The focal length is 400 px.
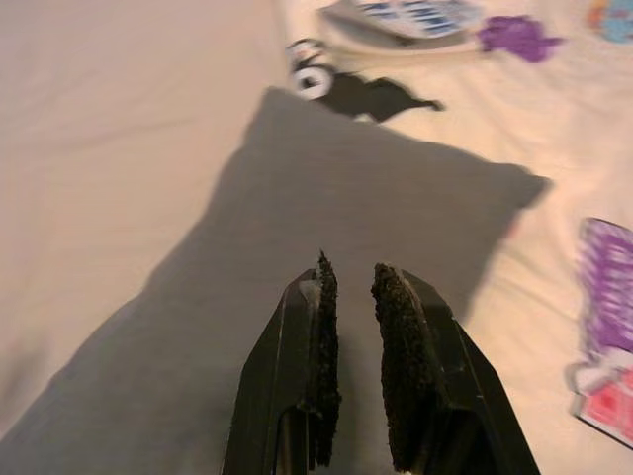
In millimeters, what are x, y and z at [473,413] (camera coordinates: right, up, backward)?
(25, -29, -64)

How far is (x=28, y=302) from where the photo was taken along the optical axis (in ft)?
1.268

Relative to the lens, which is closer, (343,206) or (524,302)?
(343,206)

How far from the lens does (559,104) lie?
0.464m

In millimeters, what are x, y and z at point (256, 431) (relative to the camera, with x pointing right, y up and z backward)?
(-9, -31, -63)

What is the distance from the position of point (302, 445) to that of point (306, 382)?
10 mm

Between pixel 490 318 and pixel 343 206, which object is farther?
pixel 490 318

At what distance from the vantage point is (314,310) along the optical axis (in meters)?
0.083

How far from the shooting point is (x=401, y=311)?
89 millimetres

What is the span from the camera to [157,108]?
527 millimetres

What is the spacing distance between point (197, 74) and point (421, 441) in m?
0.583

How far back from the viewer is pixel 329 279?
0.319 ft

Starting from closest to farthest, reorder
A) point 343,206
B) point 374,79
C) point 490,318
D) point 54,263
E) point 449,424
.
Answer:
point 449,424
point 343,206
point 490,318
point 54,263
point 374,79

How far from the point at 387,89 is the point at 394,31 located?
0.109 meters

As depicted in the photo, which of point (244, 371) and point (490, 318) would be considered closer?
point (244, 371)

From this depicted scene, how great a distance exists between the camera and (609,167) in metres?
0.413

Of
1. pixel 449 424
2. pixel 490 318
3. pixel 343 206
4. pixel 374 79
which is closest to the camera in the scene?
pixel 449 424

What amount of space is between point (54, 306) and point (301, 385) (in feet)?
1.334

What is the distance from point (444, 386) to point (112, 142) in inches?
20.77

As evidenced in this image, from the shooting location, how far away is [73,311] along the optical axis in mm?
382

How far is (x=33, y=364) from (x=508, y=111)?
54.8 cm

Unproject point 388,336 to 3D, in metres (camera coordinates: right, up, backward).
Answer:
(0.017, -0.025, -0.097)

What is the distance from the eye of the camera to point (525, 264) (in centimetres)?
35.2
